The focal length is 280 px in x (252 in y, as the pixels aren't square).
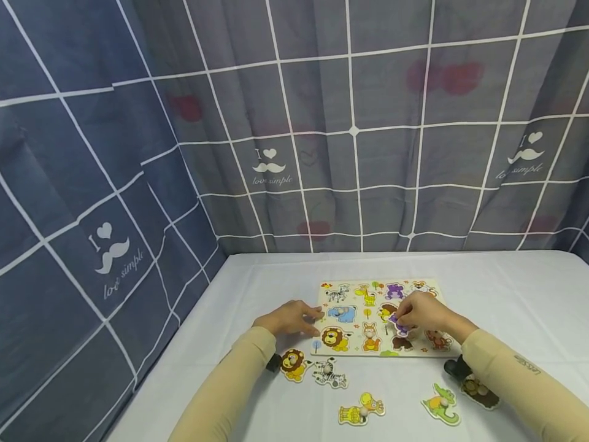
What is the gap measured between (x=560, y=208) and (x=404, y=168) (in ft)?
1.38

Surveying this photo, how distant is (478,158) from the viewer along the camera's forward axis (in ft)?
1.99

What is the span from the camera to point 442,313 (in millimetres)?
462

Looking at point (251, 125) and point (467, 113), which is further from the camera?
point (251, 125)

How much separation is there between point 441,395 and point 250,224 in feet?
2.12

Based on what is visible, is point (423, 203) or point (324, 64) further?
point (423, 203)

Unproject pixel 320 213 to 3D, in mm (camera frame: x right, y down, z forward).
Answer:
(74, -24, 808)

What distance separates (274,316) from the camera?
54.6cm

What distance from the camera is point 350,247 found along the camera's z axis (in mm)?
855

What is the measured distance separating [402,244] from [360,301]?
0.833 ft

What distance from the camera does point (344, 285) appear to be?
731mm

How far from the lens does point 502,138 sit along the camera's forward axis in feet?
1.86

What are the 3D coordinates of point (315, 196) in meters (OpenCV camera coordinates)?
(0.059, -0.074, 0.781)

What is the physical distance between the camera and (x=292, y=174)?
74.5cm

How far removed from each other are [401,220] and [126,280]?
638mm

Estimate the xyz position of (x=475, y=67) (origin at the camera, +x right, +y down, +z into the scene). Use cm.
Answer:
(35.6, -33.8, 52.6)

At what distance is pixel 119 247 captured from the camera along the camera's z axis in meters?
0.50

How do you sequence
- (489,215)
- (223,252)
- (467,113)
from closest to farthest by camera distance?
(467,113) → (489,215) → (223,252)

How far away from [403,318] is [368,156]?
16.28 inches

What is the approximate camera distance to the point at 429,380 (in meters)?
0.48

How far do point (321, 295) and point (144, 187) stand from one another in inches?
18.97

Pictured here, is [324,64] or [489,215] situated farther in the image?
[489,215]

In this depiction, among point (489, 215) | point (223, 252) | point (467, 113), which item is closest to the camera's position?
point (467, 113)
